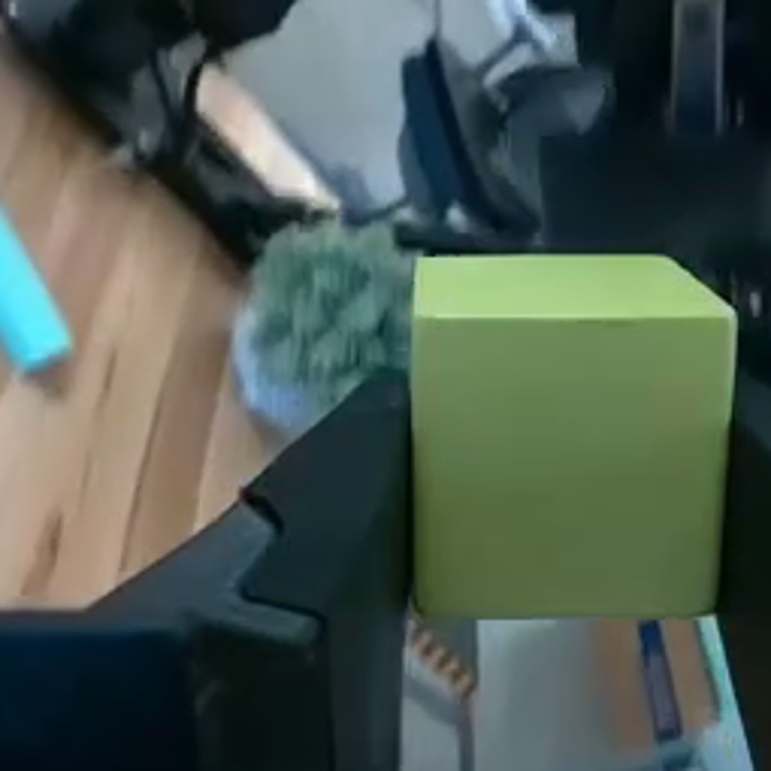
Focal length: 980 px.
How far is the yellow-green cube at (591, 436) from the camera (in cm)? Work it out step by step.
True span: about 2.9 cm
Edges: (412, 436), (730, 436)
Span in pixels = 730 - 412 = 318 px
Depth = focal length * true span / span in pixels = 980 * 2.9 / 318 = 8.9 cm
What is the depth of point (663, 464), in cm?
9.0
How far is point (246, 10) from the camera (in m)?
0.569
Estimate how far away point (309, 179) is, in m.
0.814
